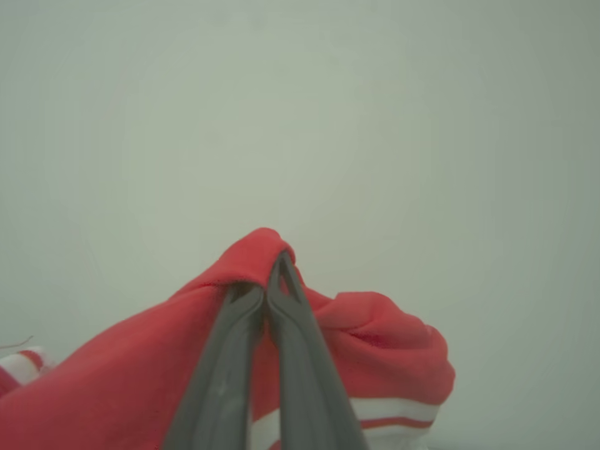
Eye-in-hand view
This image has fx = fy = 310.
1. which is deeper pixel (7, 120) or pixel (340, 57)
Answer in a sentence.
When pixel (7, 120) and pixel (340, 57) are compared by camera distance, the farther is pixel (7, 120).
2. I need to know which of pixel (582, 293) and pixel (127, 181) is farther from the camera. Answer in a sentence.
Checking pixel (582, 293) against pixel (127, 181), the farther from the camera turns out to be pixel (127, 181).
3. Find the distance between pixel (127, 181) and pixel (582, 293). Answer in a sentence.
The segment joining pixel (127, 181) and pixel (582, 293) has a length of 70.5 centimeters.
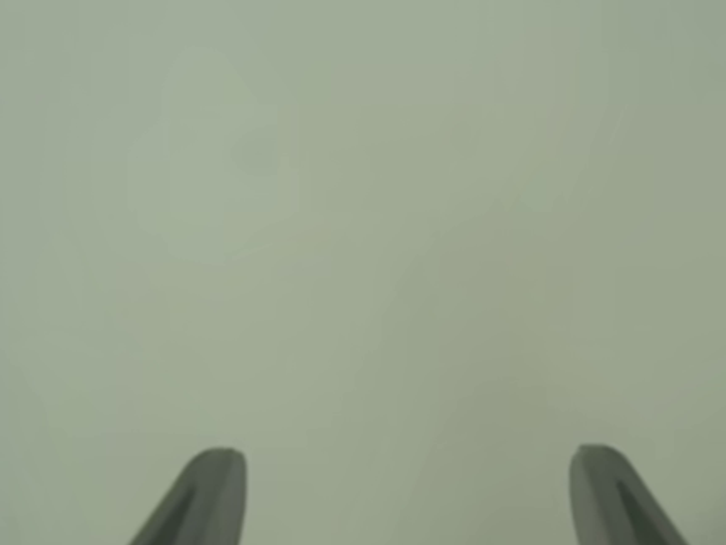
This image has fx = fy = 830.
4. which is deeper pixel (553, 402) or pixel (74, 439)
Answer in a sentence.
When pixel (553, 402) and pixel (74, 439) are compared by camera distance, the farther is pixel (74, 439).
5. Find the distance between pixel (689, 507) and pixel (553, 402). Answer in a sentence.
The segment joining pixel (689, 507) and pixel (553, 402) has a length of 11.6 centimeters.
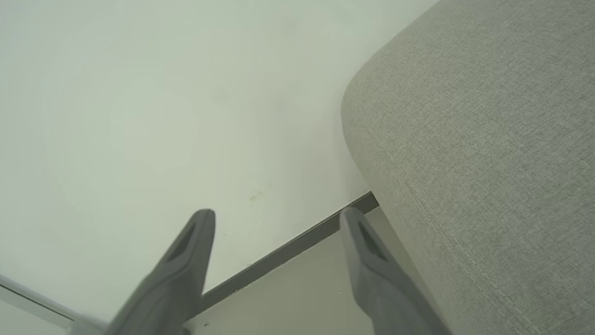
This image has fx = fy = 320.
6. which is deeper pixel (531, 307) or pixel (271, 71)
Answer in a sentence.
When pixel (531, 307) and pixel (271, 71) are compared by camera distance, the farther is pixel (271, 71).
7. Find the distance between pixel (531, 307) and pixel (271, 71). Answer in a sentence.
The segment joining pixel (531, 307) and pixel (271, 71) has a length of 48.5 centimeters.
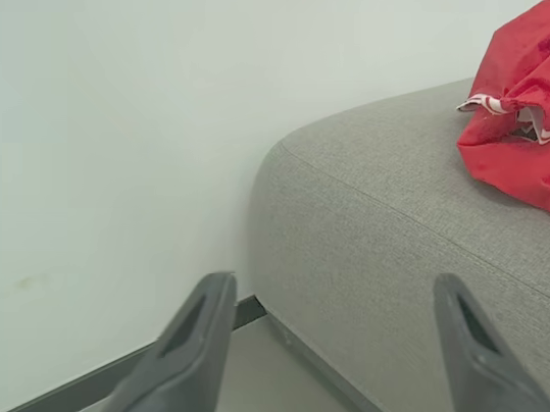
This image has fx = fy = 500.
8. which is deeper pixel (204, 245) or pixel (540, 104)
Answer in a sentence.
When pixel (204, 245) and pixel (540, 104) are compared by camera distance, the farther is pixel (204, 245).
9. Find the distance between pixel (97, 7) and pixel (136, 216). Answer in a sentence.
The segment joining pixel (97, 7) and pixel (136, 216) has a length of 22.0 centimeters.
